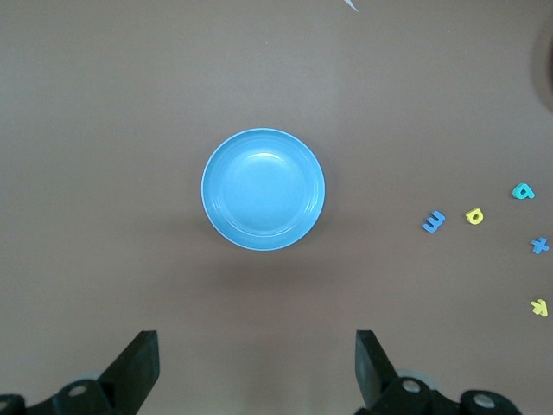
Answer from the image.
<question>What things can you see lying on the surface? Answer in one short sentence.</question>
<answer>There is a round blue plate and five small blue and yellow pieces, some shaped like letters, with bits of other things at the edges.</answer>
<question>What's the camera's distance to the blue plate at <263, 189> (centimeters)? Write numbers in words.</question>
<answer>Fifty-five centimetres.</answer>
<question>If I'm looking through this camera, how far away is point <109, 283> (centimeters)? Write numbers in words.</question>
<answer>Fifty-eight centimetres.</answer>
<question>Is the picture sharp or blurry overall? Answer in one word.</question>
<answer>Sharp</answer>
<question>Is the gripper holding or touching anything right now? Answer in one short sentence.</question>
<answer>No, the gripper is open and isn't holding anything.</answer>
<question>Report the depth value at point <185, 106>. Use centimeters. Write numbers in words.</question>
<answer>Fifty-three centimetres.</answer>
